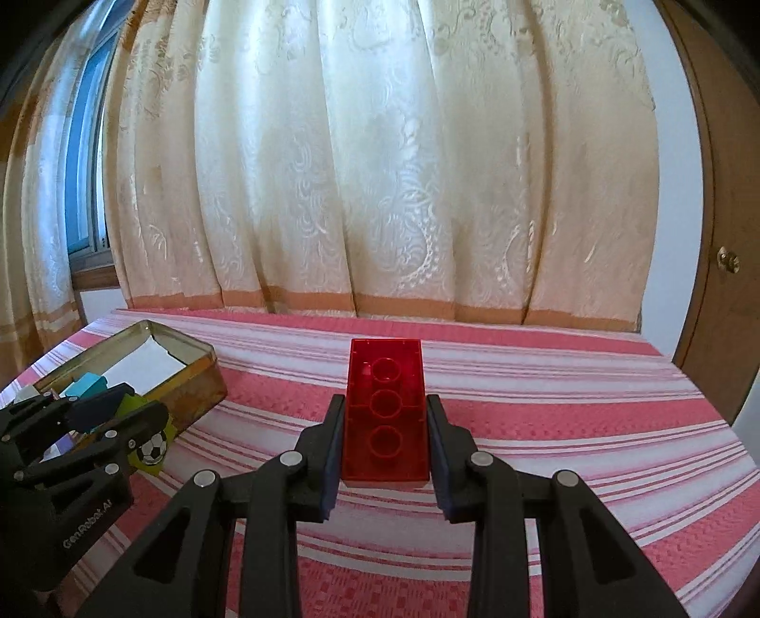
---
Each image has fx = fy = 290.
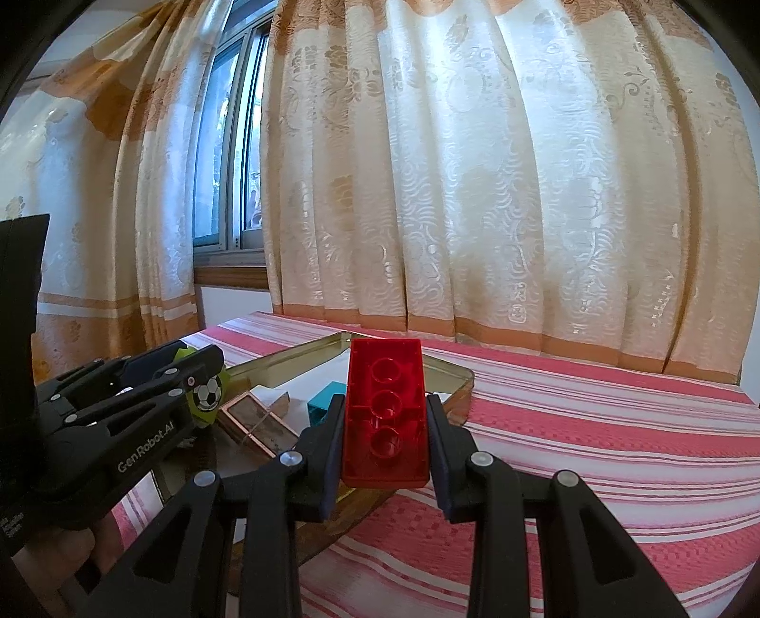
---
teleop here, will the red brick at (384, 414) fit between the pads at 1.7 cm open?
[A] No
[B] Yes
A
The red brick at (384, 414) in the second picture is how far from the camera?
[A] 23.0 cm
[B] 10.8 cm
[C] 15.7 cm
B
